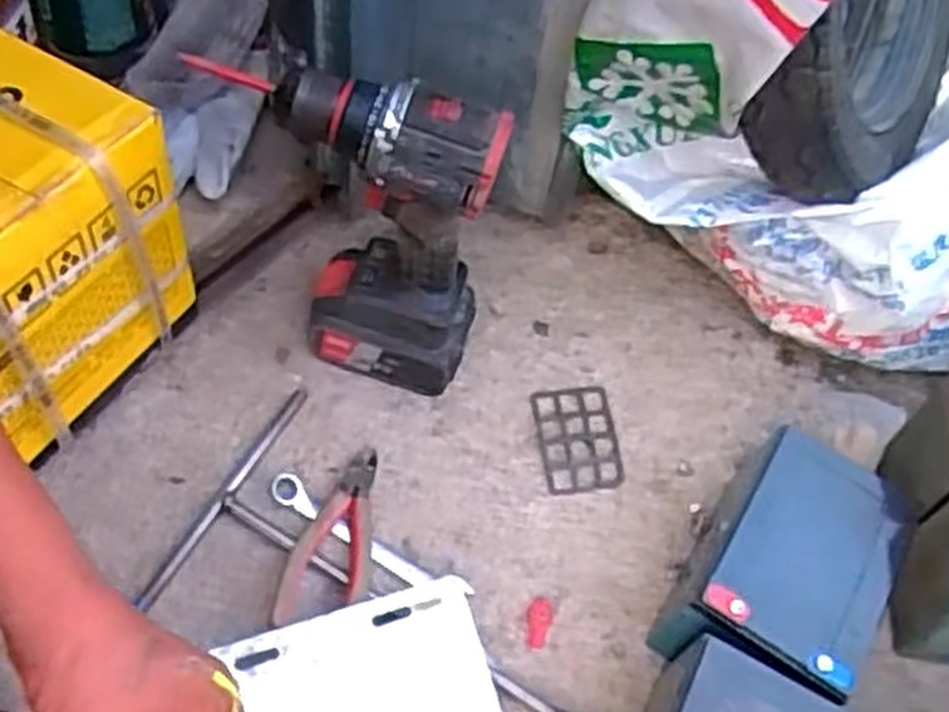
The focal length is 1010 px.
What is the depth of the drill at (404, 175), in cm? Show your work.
Edge pixels: (414, 81), (414, 393)
Actual span ≈ 20.9 cm
Apparent span = 393 − 81 = 312 px
Depth = focal length × actual span ÷ apparent span = 1010 × 20.9 ÷ 312 = 67.7 cm
